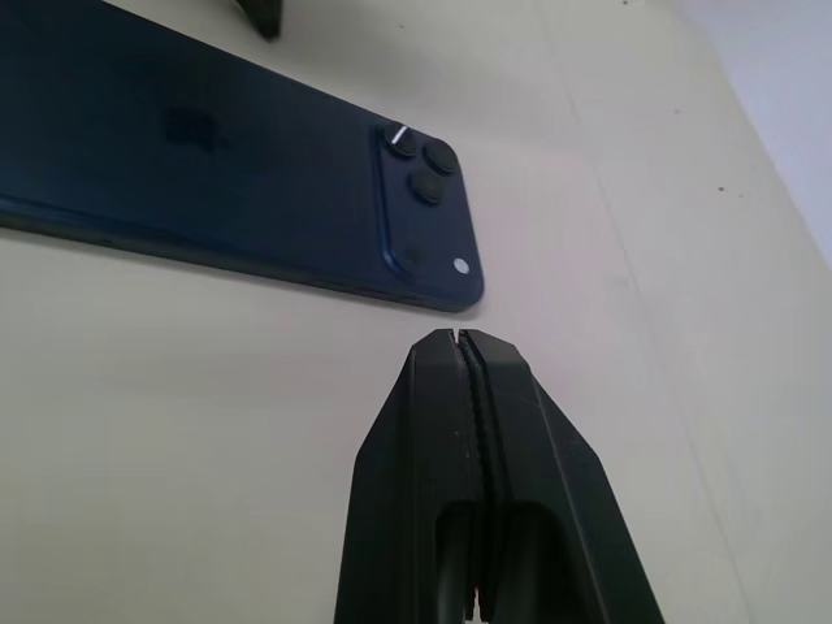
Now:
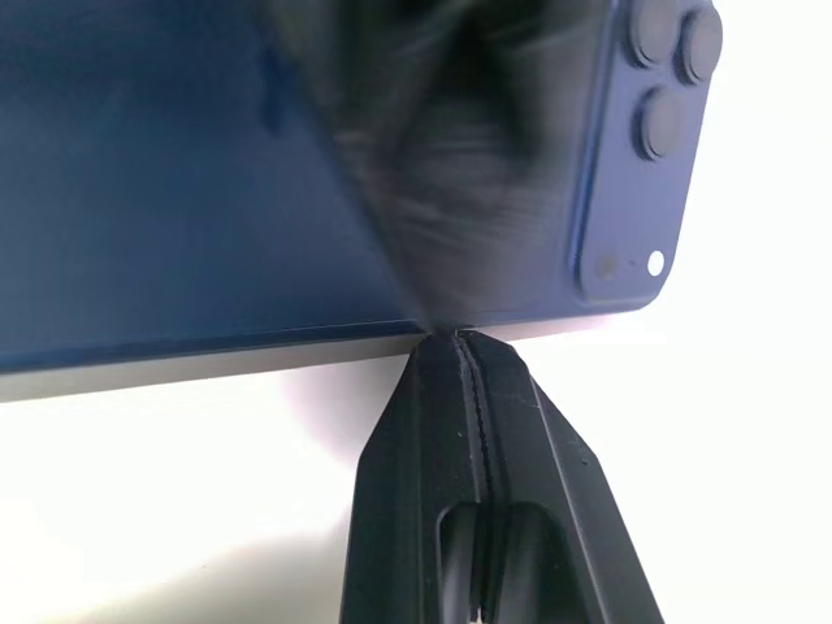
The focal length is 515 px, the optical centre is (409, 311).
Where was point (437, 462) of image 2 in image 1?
on the gripper
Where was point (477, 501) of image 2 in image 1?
on the gripper
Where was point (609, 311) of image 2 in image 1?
hidden
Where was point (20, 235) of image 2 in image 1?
out of view
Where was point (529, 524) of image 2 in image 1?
on the gripper
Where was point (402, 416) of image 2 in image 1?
on the gripper
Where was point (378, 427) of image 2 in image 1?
on the gripper
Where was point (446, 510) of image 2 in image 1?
on the gripper
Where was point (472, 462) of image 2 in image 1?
on the gripper
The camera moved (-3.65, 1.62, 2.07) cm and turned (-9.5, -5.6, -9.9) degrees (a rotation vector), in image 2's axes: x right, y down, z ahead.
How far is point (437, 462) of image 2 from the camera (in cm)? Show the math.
Same point in image 1: it moves with the camera, so can't triangulate
Depth by eye: about 6.1 cm
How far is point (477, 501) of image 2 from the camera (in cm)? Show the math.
Same point in image 1: it moves with the camera, so can't triangulate
Depth by eye: about 5.8 cm
